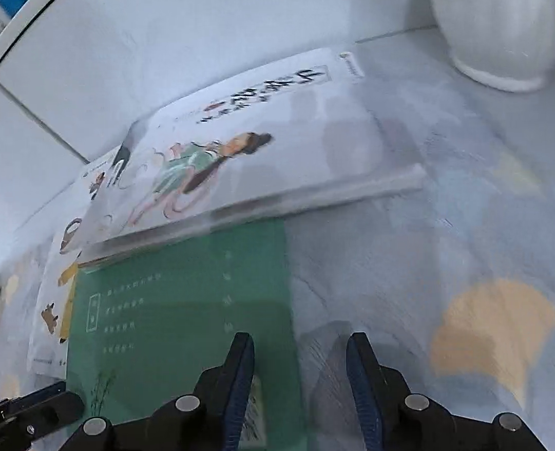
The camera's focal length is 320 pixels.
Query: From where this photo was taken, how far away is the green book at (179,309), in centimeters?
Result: About 14.7 centimeters.
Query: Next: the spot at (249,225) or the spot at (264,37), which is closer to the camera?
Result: The spot at (249,225).
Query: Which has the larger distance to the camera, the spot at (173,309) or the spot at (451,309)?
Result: The spot at (173,309).
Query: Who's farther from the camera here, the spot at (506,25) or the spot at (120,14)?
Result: The spot at (120,14).
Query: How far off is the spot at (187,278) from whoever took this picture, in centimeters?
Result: About 15.5 centimeters.
